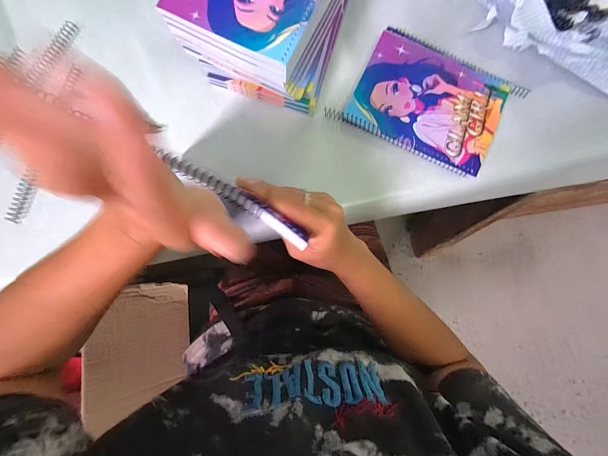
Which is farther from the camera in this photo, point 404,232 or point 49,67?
point 404,232

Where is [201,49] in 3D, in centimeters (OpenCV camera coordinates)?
(-12.0, -20.9, 31.9)

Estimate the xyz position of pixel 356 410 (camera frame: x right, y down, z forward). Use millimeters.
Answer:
(44, 154, 229)

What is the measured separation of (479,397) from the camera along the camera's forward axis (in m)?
0.251

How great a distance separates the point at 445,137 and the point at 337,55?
0.198 meters

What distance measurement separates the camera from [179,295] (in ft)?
1.751

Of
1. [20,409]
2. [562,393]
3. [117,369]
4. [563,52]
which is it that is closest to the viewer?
[20,409]

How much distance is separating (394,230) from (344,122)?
0.894 metres

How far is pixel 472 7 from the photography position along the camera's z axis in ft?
1.340

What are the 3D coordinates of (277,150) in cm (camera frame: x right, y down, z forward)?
(-3.7, -10.7, 37.2)

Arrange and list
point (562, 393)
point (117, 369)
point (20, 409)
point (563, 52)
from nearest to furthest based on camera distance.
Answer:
point (20, 409) → point (563, 52) → point (117, 369) → point (562, 393)

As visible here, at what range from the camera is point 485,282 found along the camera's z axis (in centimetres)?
117.3

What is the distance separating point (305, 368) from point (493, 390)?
0.181 metres

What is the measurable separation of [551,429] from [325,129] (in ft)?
5.077

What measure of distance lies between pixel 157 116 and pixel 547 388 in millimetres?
1627

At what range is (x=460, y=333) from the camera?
1.135 m

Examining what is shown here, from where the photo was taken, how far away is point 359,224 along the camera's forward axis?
524 millimetres

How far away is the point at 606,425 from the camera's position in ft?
3.667

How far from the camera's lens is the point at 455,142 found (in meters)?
0.370

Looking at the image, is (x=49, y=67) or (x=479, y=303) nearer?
(x=49, y=67)

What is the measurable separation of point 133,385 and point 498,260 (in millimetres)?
1339

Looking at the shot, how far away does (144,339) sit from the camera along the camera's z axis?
488 millimetres

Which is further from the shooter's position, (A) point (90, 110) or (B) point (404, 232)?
(B) point (404, 232)
